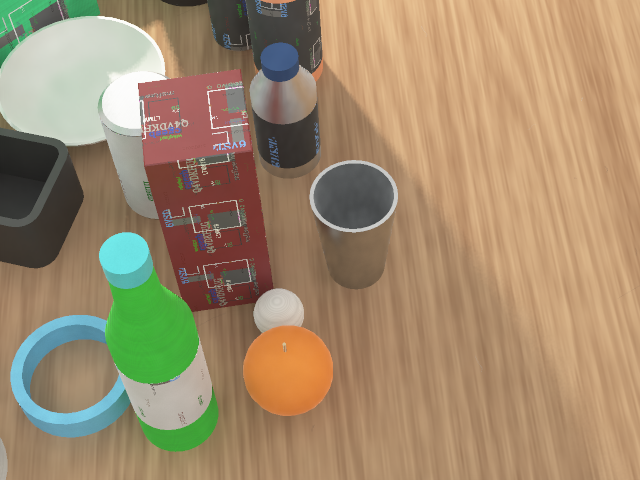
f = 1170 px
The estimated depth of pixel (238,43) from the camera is 1.087 m.
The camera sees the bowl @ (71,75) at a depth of 1.089 m.
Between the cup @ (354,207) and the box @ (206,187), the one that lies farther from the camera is the cup.
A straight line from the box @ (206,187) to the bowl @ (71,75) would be 0.337 m long.
